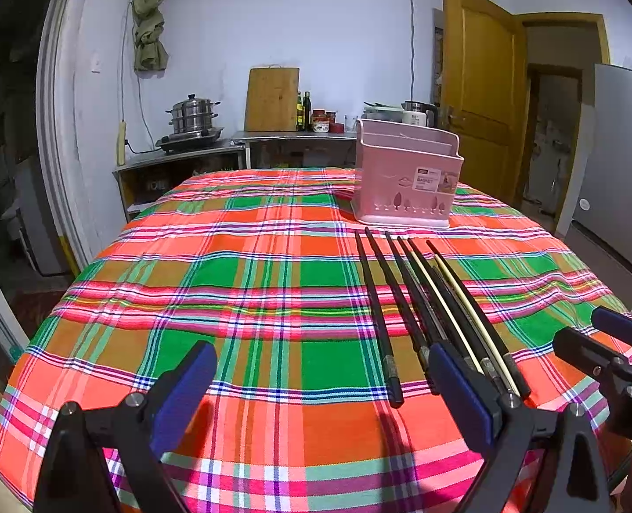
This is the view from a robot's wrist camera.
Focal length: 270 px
1. Locate a steamer pot with one point. Not visible? Then just say "absent".
(193,116)
2. What's the distance from my viewpoint to the spot at pixel (398,126), in centimeters?
38.0
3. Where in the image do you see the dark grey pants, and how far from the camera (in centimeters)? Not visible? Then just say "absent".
absent
4. Locate a pink utensil basket and estimate the distance from the camera (centimeters). Not visible? Then just say "absent".
(406,180), 33.8cm
5. Less than 300cm from the camera: is that where the spot at pixel (315,75) is? Yes or no?
Yes.
6. Is the spot at pixel (443,290) nearer to the camera than the yellow door, or the other way round? Not visible? Then just say "absent".
spot at pixel (443,290)
7. Locate the wooden cutting board and estimate the distance from the camera (centimeters). Not visible? Then just say "absent".
(272,98), 146.5cm
